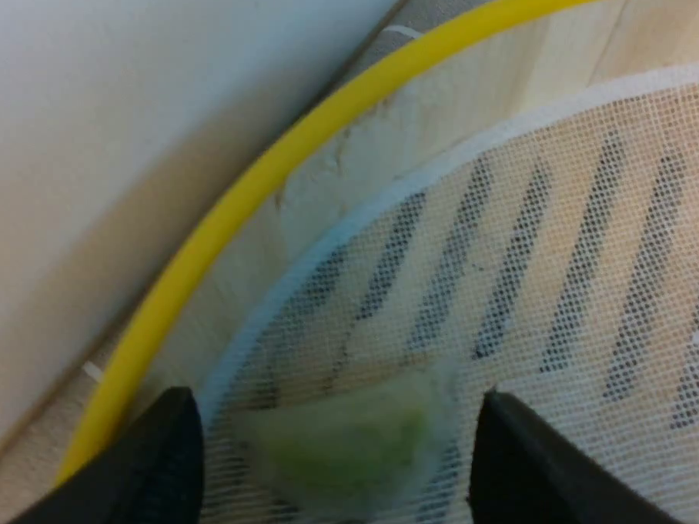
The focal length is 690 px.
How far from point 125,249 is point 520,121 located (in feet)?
0.350

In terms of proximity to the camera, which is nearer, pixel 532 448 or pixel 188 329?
pixel 532 448

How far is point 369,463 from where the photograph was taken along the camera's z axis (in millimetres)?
143

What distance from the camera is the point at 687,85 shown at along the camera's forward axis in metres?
0.173

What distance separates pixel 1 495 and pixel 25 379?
30 mm

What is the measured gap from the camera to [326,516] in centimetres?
14.0

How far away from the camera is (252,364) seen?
0.152 m

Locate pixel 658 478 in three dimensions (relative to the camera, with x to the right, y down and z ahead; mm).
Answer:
(62, 44, 143)

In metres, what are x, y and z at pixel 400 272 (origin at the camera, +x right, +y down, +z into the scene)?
(0.012, 0.003, 0.163)

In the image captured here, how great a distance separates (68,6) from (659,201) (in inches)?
5.42

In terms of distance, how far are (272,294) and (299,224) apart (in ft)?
0.059

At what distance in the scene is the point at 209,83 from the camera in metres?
0.176

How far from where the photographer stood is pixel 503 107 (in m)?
0.169

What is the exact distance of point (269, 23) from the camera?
18.6cm

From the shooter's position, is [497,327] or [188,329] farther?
[497,327]

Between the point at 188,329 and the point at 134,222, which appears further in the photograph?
the point at 134,222

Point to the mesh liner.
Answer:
(596, 252)

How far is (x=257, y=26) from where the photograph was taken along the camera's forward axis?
0.182m
